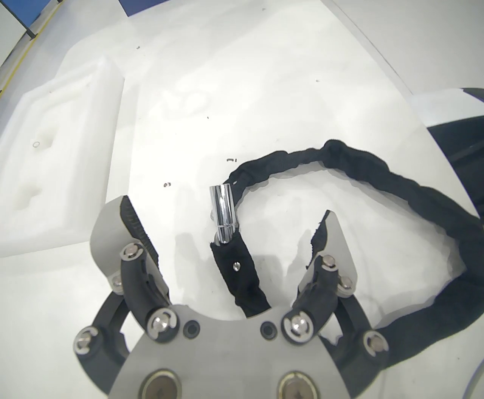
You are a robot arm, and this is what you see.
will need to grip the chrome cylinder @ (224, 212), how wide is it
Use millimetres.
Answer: 20
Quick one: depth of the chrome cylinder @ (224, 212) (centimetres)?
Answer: 14.5
